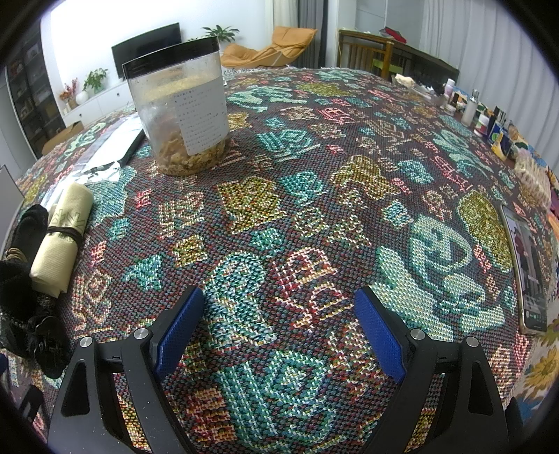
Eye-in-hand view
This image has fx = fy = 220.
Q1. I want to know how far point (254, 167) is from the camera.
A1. 18.4 centimetres

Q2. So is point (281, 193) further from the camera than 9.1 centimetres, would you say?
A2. yes

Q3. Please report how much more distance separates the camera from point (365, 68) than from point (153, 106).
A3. 142.9 centimetres

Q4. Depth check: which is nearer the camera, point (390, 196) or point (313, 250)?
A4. point (313, 250)

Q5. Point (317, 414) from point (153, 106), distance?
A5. 22.4 centimetres

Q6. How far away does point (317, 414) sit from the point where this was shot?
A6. 7.6 centimetres

